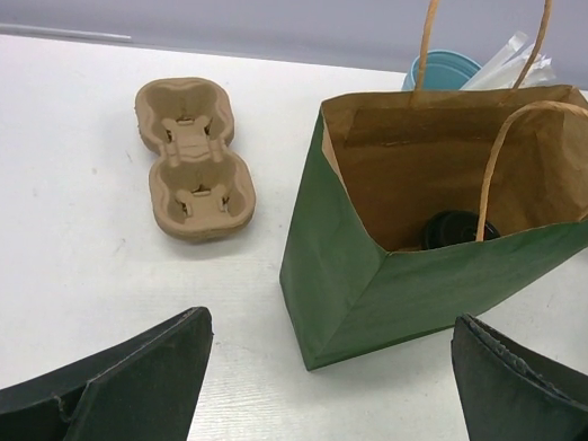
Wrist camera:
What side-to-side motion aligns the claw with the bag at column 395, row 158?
Right: 4.4 centimetres
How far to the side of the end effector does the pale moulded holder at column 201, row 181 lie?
Left: 16.5 centimetres
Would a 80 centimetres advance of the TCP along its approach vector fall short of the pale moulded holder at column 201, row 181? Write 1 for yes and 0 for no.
0
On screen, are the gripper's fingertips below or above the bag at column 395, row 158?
Below
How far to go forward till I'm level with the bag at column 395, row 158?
About 22.0 centimetres
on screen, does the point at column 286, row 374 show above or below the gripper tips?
Below
